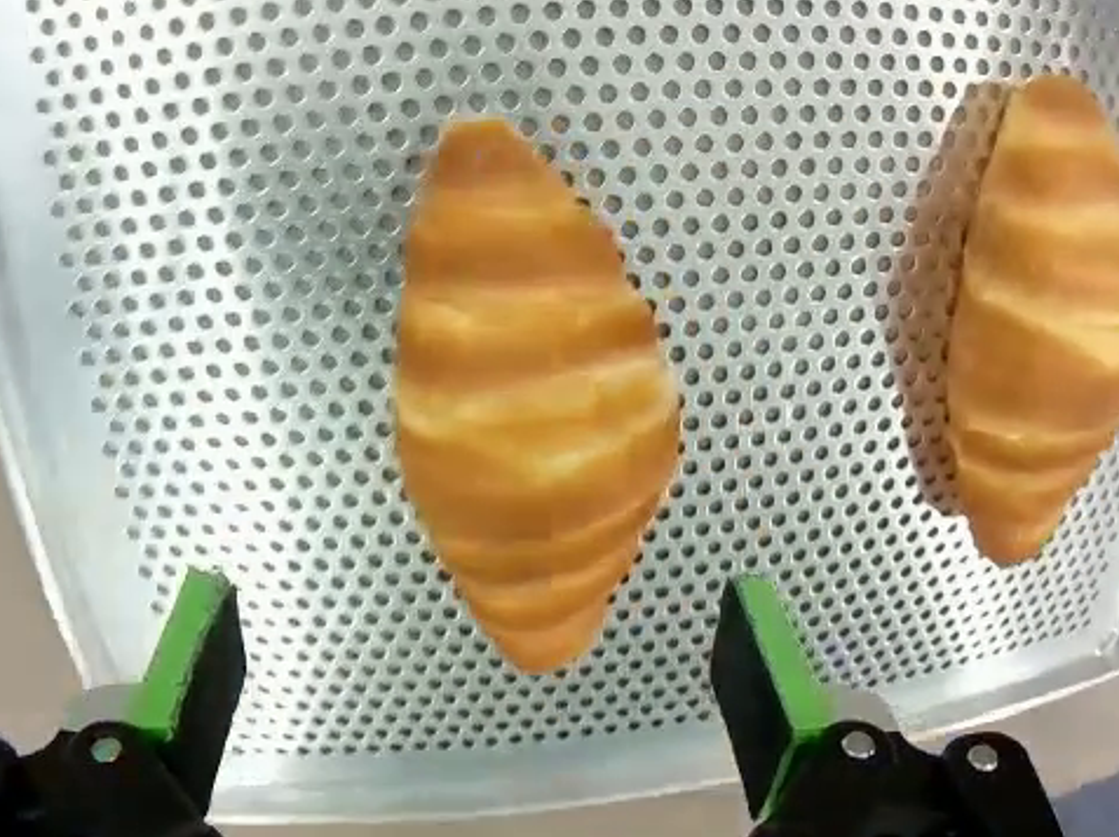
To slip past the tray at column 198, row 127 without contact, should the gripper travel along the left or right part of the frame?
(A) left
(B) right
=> B
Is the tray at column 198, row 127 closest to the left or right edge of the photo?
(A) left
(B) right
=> A
